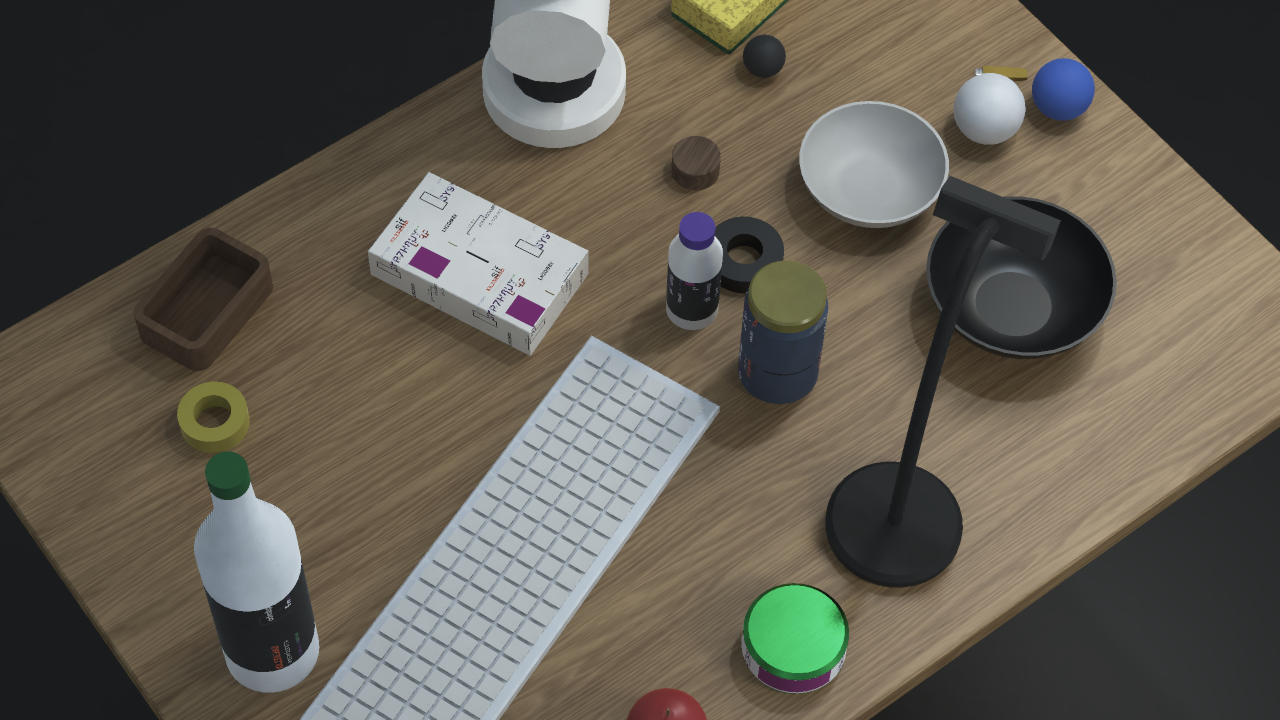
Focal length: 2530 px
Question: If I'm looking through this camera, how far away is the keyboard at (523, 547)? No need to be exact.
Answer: 7 ft.

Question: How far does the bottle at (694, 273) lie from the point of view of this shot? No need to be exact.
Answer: 7 ft.

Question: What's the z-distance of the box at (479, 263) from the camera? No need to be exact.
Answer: 7 ft.

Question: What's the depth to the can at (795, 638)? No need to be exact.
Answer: 7 ft.

